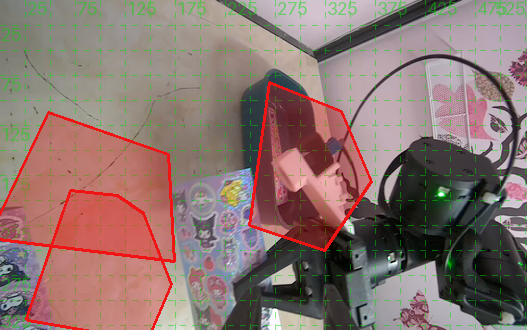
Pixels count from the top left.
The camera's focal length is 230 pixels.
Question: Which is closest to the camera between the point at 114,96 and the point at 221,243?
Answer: It looks like the point at 221,243 is nearer.

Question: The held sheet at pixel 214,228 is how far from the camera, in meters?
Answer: 0.192 metres.

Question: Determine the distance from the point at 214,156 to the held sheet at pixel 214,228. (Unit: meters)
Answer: I'd say 0.158 metres.

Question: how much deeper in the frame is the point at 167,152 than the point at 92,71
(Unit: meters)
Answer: It's 0.045 metres deeper.

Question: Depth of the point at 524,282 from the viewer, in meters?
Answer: I'd estimate 0.164 metres.

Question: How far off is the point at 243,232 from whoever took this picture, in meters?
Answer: Approximately 0.203 metres.

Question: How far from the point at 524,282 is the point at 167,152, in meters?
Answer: The distance is about 0.354 metres.

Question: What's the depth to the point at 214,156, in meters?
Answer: 0.336 metres.

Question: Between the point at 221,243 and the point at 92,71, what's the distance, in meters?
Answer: My estimate is 0.193 metres.

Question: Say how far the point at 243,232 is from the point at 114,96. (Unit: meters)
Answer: About 0.181 metres apart.

